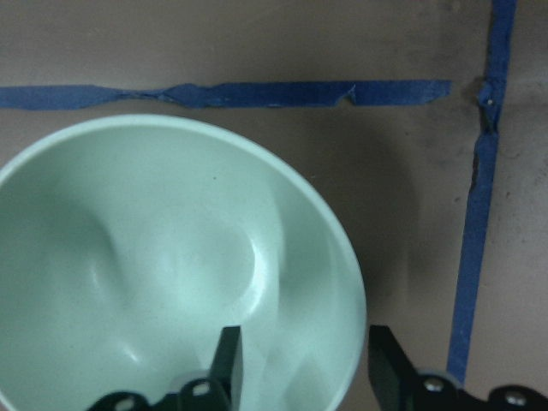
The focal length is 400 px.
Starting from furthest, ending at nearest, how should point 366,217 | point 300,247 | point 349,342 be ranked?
point 366,217 > point 300,247 > point 349,342

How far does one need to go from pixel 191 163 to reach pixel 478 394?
0.18 m

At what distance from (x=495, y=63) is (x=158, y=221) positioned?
6.06 inches

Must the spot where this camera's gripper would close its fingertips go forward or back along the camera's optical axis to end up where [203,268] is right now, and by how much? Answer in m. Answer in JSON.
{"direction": "forward", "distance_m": 0.020}

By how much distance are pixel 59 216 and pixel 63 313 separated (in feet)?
0.14

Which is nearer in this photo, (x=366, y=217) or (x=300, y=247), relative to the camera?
(x=300, y=247)

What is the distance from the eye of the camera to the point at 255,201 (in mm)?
162

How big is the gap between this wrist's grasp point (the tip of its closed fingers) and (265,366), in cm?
2.0

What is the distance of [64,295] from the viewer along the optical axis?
164 mm

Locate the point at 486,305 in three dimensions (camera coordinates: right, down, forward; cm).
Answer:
(9.8, 4.8, 18.6)

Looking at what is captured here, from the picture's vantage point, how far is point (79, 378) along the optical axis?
0.527 feet

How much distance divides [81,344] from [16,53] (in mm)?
123

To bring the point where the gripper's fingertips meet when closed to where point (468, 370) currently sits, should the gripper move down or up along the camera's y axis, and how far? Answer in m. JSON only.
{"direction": "down", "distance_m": 0.023}

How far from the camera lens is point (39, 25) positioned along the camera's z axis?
0.16 metres

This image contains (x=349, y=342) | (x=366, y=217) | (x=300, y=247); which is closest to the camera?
(x=349, y=342)

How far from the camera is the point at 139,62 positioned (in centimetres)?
16.0

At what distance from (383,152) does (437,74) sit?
0.04 m

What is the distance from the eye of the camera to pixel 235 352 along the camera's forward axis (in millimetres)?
134

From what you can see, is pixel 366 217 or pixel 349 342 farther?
pixel 366 217

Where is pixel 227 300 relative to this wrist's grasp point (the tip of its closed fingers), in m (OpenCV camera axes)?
(-0.035, -0.015, 0.023)

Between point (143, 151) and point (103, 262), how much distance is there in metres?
0.06

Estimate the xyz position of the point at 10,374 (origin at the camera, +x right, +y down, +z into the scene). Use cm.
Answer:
(-9.7, 6.2, 14.2)

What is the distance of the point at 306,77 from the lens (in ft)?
0.53

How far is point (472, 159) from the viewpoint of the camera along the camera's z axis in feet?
0.55

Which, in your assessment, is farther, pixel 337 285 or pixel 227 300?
pixel 227 300

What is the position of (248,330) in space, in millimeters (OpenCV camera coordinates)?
(-14, 58, 179)

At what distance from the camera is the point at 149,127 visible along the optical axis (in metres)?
0.12
